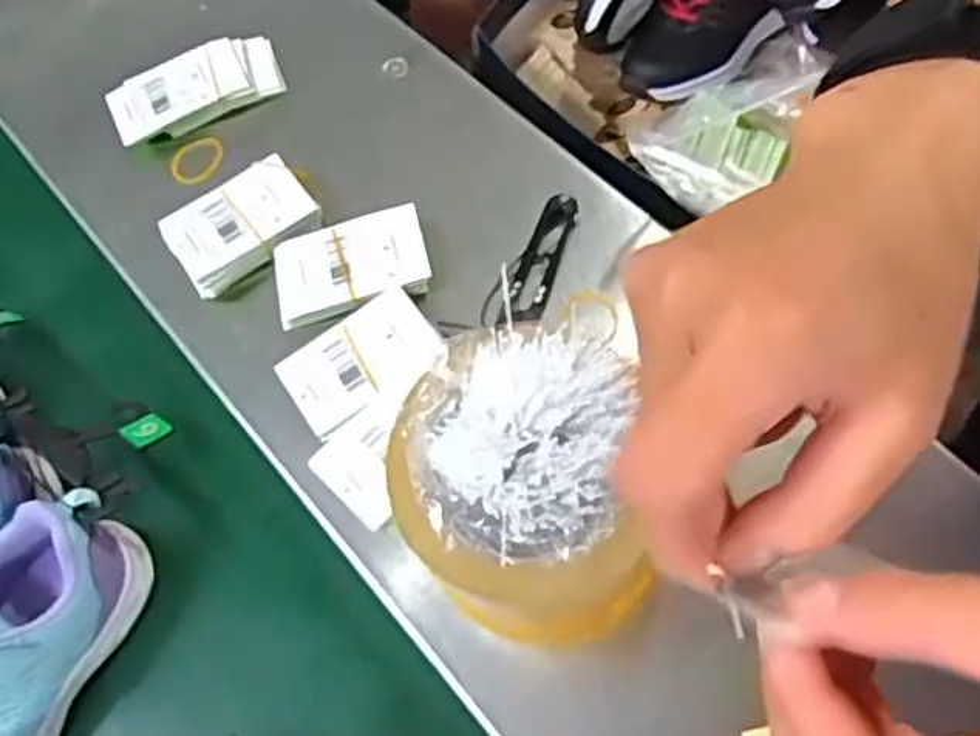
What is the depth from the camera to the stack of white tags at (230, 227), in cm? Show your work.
Edges: (179, 264), (301, 184)
Physical span across the view ≈ 8.4 cm
Span in pixels = √((301 − 179)² + (264 − 184)²) = 146 px
Focal length ≈ 930 px
Depth = focal length × physical span / span in pixels = 930 × 8.4 / 146 = 53.5 cm
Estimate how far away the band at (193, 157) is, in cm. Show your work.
Edges: (169, 160), (222, 160)
Physical span across the view ≈ 3.4 cm
Span in pixels = 222 − 169 = 53 px
Depth = focal length × physical span / span in pixels = 930 × 3.4 / 53 = 59.7 cm
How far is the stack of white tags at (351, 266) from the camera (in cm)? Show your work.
Edges: (275, 286), (425, 245)
Physical span across the view ≈ 8.6 cm
Span in pixels = √((425 − 275)² + (286 − 245)²) = 156 px
Depth = focal length × physical span / span in pixels = 930 × 8.6 / 156 = 51.3 cm
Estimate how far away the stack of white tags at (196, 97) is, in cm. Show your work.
Edges: (113, 122), (274, 53)
Physical span across the view ≈ 11.3 cm
Span in pixels = √((274 − 113)² + (122 − 53)²) = 175 px
Depth = focal length × physical span / span in pixels = 930 × 11.3 / 175 = 60.1 cm
